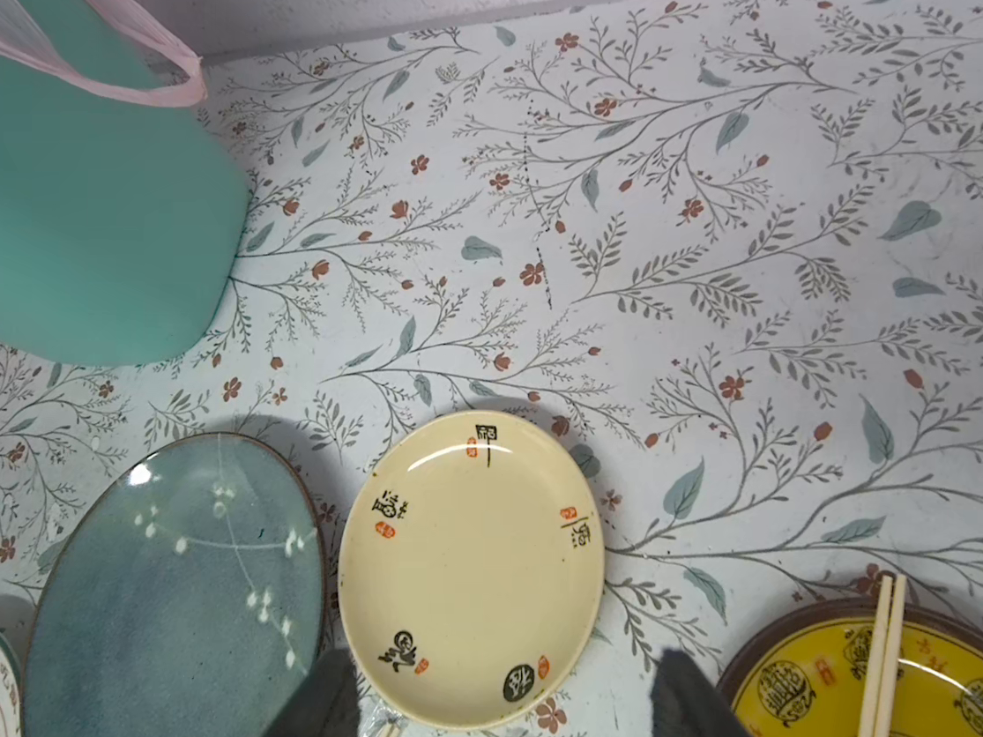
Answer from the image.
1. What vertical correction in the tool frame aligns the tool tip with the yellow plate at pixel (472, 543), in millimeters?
down by 153 mm
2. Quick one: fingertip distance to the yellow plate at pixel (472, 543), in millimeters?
246 mm
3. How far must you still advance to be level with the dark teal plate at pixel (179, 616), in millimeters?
197 mm
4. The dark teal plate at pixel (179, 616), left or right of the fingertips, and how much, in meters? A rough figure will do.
left by 0.21 m
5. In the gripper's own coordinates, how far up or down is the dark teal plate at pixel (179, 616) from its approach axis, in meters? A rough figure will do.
down by 0.22 m
